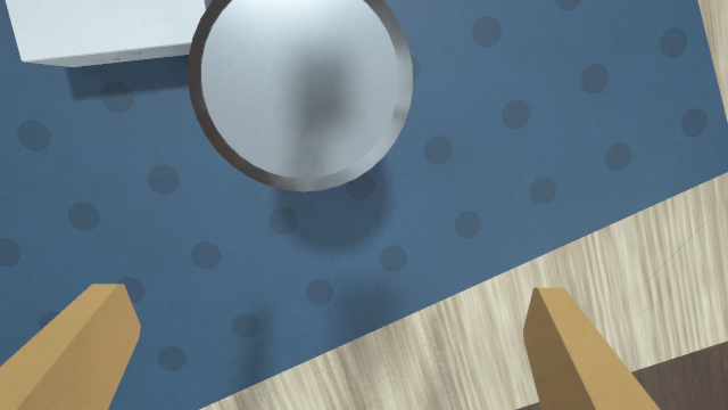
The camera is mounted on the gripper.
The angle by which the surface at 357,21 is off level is 0°.
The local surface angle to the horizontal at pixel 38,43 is 0°.
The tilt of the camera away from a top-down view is 14°.
